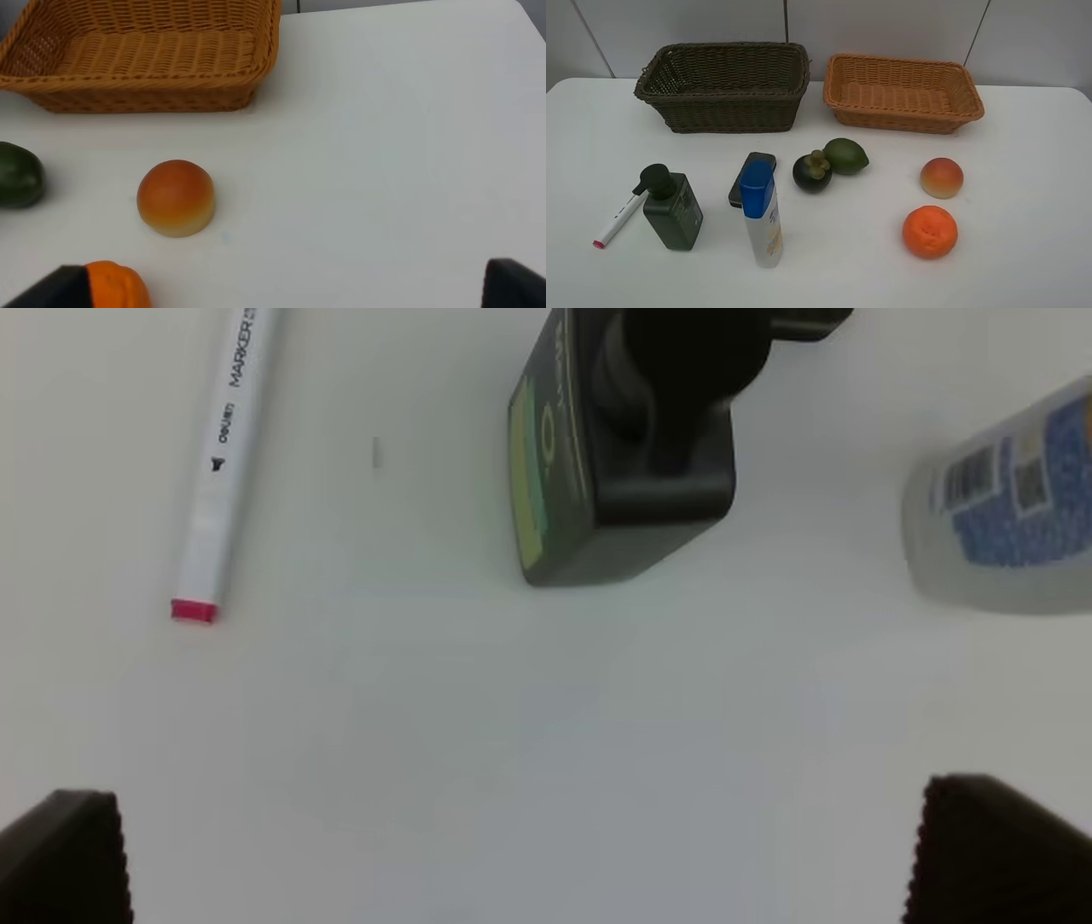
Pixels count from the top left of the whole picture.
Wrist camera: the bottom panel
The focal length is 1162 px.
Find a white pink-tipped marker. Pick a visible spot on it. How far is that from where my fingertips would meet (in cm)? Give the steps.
Where the fingertips would meet: pixel (520, 821), depth ≈ 12.4 cm
White pink-tipped marker: pixel (236, 383), depth ≈ 35.1 cm
Forward = object depth - fingertip depth = 35.1 - 12.4 = 22.7 cm
Right of the fingertips ≈ -7.9 cm
Down from the fingertips ≈ -7.6 cm
Straight-line distance = √(forward² + right² + down²) = √(22.7² + (-7.9)² + (-7.6)²) = 25.2 cm
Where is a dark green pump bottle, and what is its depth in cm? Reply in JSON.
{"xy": [632, 424], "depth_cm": 25.5}
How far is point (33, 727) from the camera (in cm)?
33.0
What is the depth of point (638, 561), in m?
0.319
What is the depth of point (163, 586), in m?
0.343
